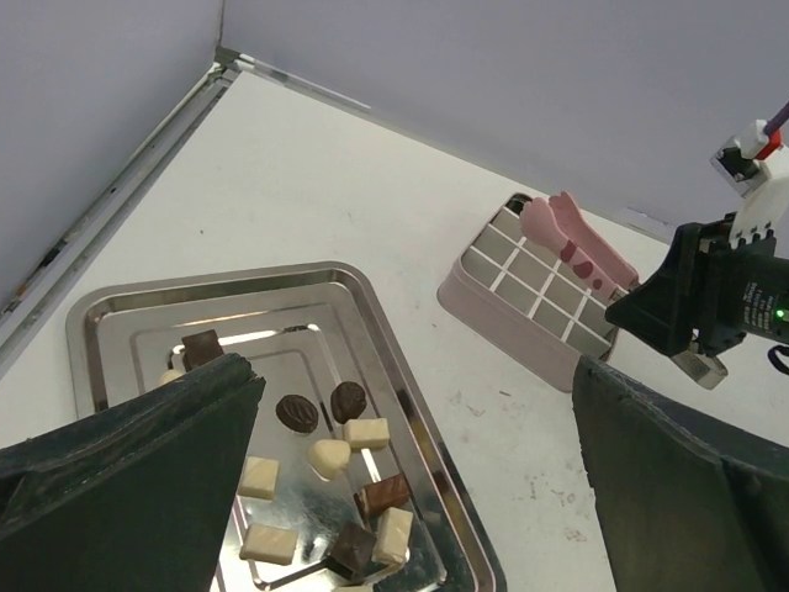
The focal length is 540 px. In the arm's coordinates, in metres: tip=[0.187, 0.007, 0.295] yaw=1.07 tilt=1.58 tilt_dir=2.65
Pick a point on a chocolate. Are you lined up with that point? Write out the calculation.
Chocolate: pixel (297, 412)
Where the gripper would land, going straight down: (268, 580)
Offset right in the image: about -0.001 m
Offset up in the image: about 0.119 m
Image right, in the arm's axes = (cos(yaw), sin(yaw)) = (cos(1.07), sin(1.07)) = (0.480, 0.877)
Image up, in the arm's axes = (-sin(yaw), cos(yaw)) = (-0.877, 0.480)
Move = offset right * image right + offset up * image up = -0.001 * (0.480, 0.877) + 0.119 * (-0.877, 0.480) = (-0.105, 0.056) m
Goal = tip + move = (0.187, 0.007) + (-0.105, 0.056) = (0.082, 0.063) m
Length of the move = sqrt((-0.105)^2 + 0.056^2) = 0.119 m
Lined up (within 0.02 m)? 0.119 >= 0.02, so no
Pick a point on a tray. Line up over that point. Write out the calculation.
Tray: pixel (294, 315)
Where the gripper would land, going straight down: (268, 580)
Offset right in the image: about -0.021 m (measured parallel to the ground, though from here the point appears right of the landing spot)
Offset up in the image: about 0.221 m
Image right, in the arm's axes = (cos(yaw), sin(yaw)) = (cos(1.07), sin(1.07)) = (0.480, 0.877)
Image up, in the arm's axes = (-sin(yaw), cos(yaw)) = (-0.877, 0.480)
Move = offset right * image right + offset up * image up = -0.021 * (0.480, 0.877) + 0.221 * (-0.877, 0.480) = (-0.204, 0.088) m
Goal = tip + move = (0.187, 0.007) + (-0.204, 0.088) = (-0.017, 0.095) m
Length of the move = sqrt((-0.204)^2 + 0.088^2) = 0.222 m
Already lined up (within 0.02 m)? 0.222 >= 0.02, so no
